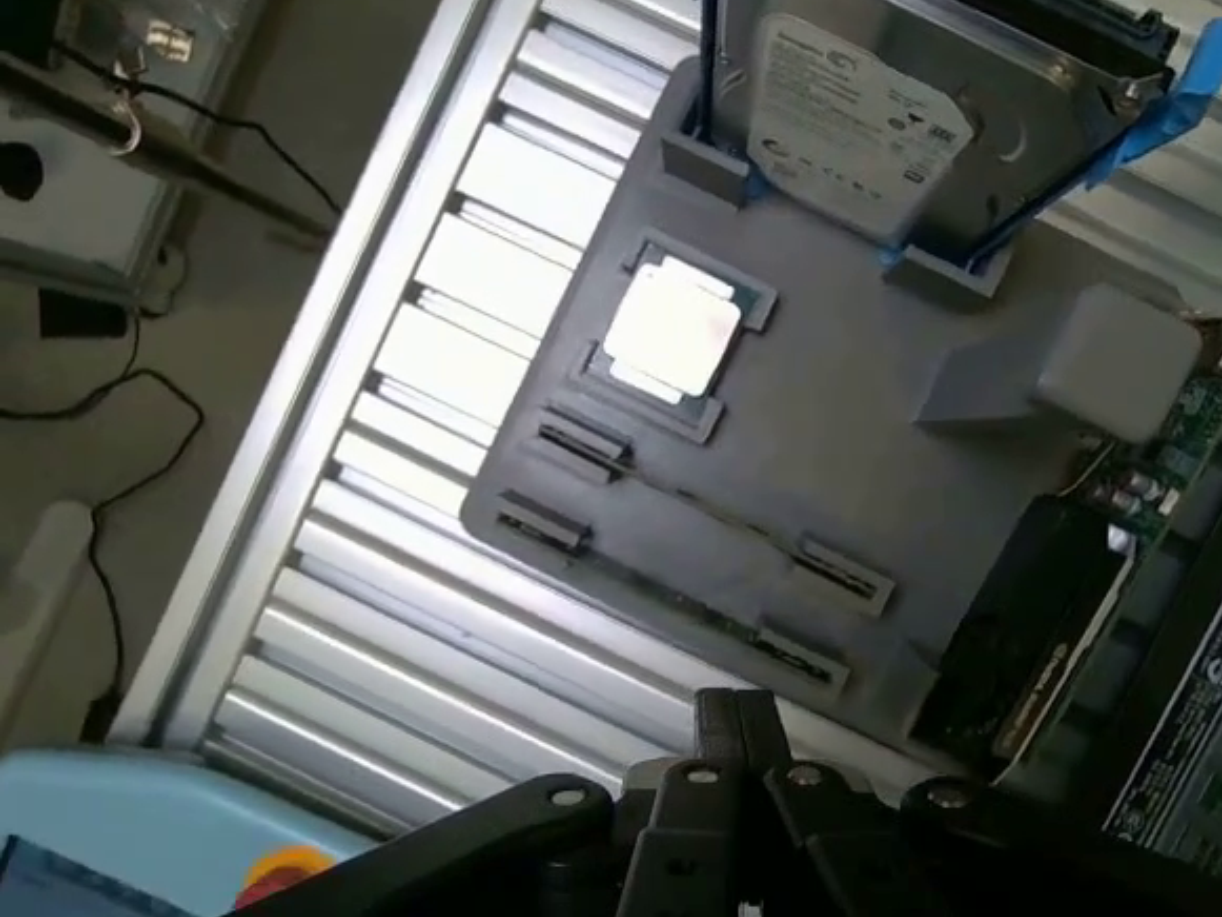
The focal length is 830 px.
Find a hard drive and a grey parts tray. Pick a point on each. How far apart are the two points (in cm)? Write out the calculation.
Hard drive: pixel (922, 95), depth ~ 20.3 cm
Grey parts tray: pixel (764, 512), depth ~ 32.2 cm
Difference in the image plane ~ 11.3 cm
Depth difference = 32.2 - 20.3 = 11.9 cm
Total distance = sqrt(difference in the image plane**2 + depth difference**2) = sqrt(11.3**2 + 11.9**2) = 16.4 cm
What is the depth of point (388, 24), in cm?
114.8
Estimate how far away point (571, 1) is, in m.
0.329
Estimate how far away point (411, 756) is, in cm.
34.0
